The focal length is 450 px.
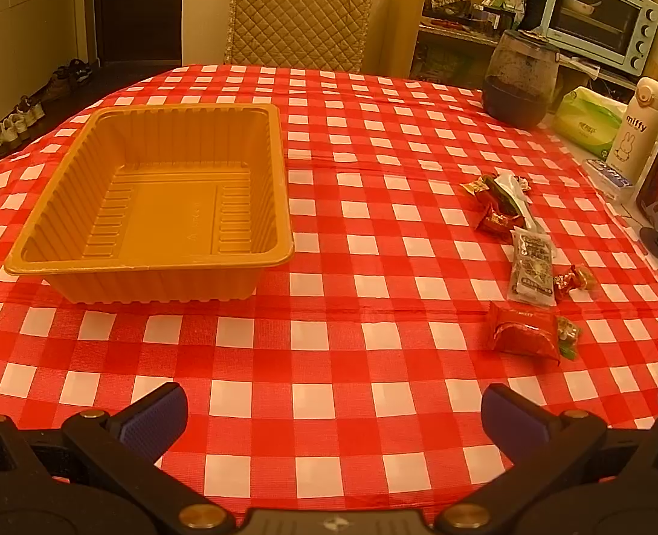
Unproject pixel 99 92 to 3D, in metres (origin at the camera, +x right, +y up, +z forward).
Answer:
(-1.503, 1.151, 2.527)

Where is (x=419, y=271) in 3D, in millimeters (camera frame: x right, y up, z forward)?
(82, -3, 408)

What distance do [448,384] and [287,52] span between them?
1.247 meters

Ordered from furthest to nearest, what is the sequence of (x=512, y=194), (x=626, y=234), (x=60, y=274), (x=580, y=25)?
1. (x=580, y=25)
2. (x=626, y=234)
3. (x=512, y=194)
4. (x=60, y=274)

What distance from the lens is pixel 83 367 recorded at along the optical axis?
0.943 feet

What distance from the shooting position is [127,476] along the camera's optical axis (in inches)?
2.71

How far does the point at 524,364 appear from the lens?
339mm

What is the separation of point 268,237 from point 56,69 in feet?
10.151

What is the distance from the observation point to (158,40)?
2848 millimetres

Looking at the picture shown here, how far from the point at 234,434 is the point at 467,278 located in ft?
0.834

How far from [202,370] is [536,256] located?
1.051 feet

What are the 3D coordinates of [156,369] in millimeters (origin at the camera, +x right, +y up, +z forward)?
(-122, -72, 297)

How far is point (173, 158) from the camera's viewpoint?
19.40 inches

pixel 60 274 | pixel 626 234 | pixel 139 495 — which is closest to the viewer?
pixel 139 495

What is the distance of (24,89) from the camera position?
2.121m

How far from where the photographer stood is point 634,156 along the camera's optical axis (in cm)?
60.3

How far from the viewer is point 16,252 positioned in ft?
0.904

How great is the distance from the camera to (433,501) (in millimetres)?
248

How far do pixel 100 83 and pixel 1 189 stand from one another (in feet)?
9.002

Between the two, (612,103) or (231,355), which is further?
(612,103)

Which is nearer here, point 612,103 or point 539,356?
point 539,356

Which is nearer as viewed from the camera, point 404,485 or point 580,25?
point 404,485

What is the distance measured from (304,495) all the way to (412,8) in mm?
1278
